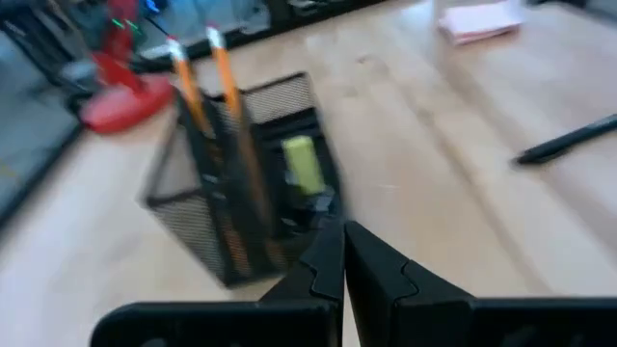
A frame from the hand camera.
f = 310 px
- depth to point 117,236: 30.5 cm
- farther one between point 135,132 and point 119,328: point 135,132
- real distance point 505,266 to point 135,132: 48.5 cm
